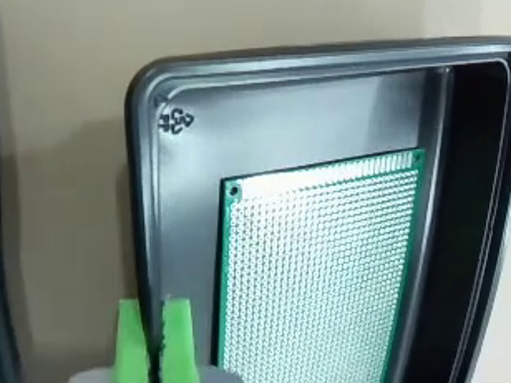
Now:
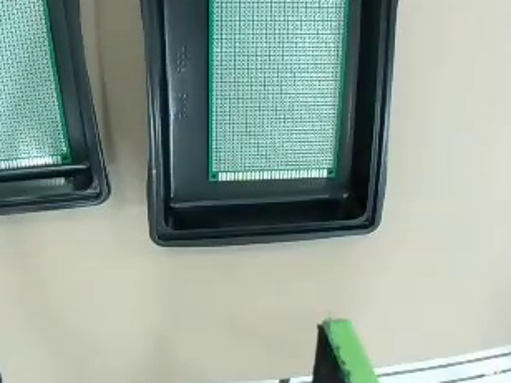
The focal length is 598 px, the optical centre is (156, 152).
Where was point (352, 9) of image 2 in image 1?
[424, 188]
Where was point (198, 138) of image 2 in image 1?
out of view
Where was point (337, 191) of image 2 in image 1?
out of view
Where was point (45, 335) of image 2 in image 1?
out of view
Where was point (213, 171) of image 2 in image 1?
out of view
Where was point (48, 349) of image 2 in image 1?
out of view
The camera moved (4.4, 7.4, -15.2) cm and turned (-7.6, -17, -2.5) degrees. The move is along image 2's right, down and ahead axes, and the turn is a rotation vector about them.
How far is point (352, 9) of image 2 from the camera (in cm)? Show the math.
Match in image 1: (424, 188)
Lens distortion: too large to triangulate
Estimated depth ≈ 32.2 cm
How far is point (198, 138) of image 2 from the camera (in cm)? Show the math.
Match in image 1: out of view, so can't triangulate
Estimated depth ≈ 35.3 cm
